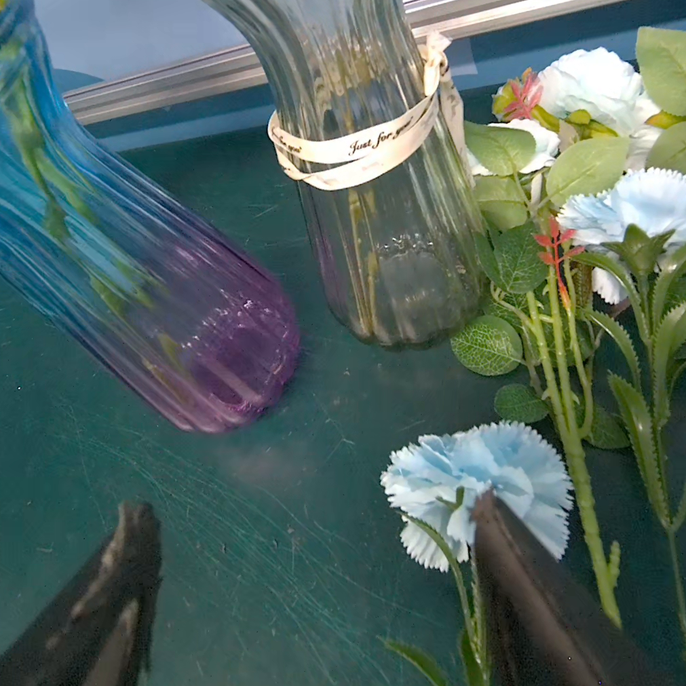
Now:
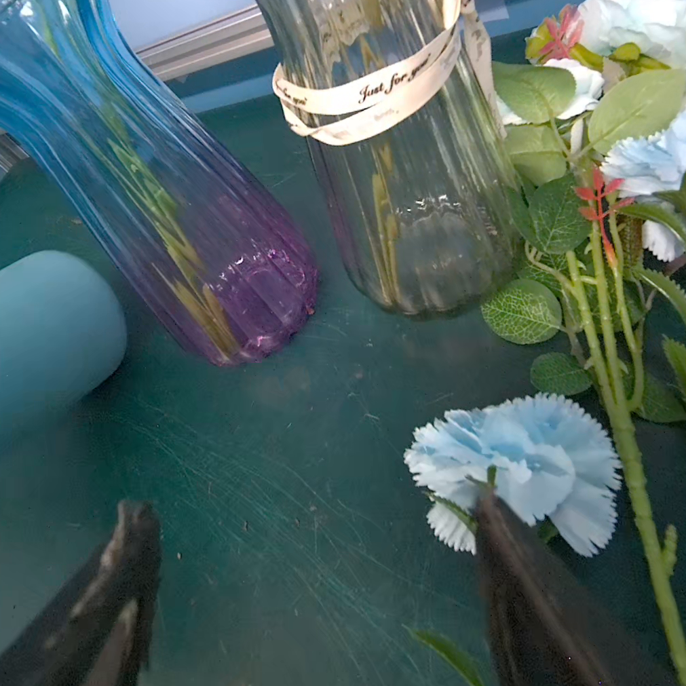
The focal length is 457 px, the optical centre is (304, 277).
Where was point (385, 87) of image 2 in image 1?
[373, 143]
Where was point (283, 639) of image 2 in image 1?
[261, 658]
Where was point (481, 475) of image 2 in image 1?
[450, 496]
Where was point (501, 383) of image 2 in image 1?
[468, 411]
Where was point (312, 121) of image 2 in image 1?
[304, 167]
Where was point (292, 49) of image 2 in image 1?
[289, 102]
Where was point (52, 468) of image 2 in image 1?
[22, 491]
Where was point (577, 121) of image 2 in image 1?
[536, 176]
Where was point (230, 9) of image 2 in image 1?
[211, 51]
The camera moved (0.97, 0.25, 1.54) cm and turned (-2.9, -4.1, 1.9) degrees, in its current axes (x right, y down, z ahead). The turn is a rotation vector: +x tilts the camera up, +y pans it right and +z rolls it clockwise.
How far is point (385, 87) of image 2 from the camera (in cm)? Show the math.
In image 1: (373, 143)
Lens distortion: small, but non-square pixels can throw off triangulation
Estimated depth: about 17.0 cm
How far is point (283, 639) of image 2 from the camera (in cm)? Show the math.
In image 1: (261, 658)
Lens distortion: small, but non-square pixels can throw off triangulation
Estimated depth: about 20.2 cm
